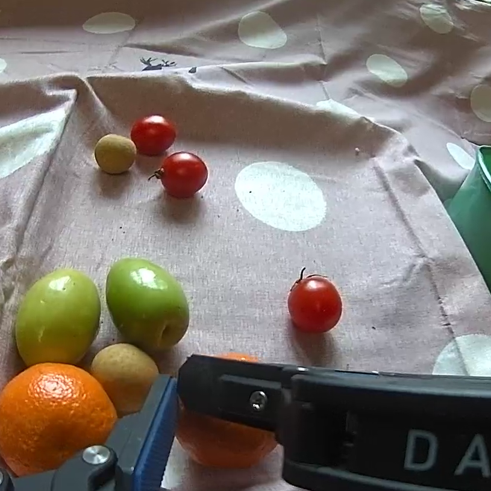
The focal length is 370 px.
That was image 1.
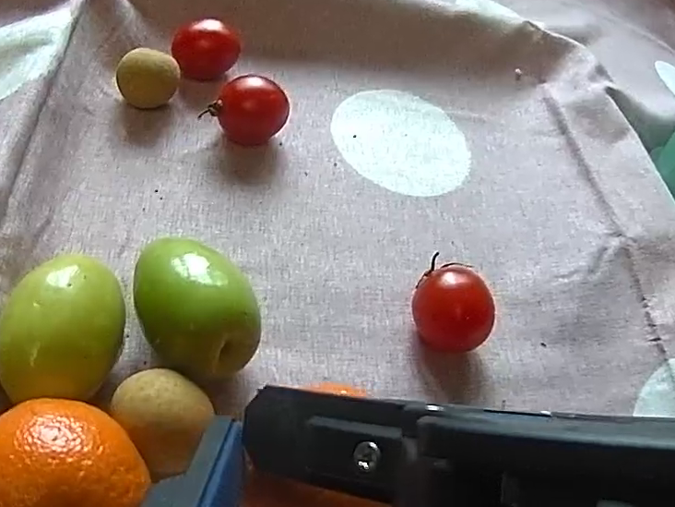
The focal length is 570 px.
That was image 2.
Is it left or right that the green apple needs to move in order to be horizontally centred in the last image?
Right
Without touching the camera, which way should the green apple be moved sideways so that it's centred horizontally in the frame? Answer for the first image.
Right
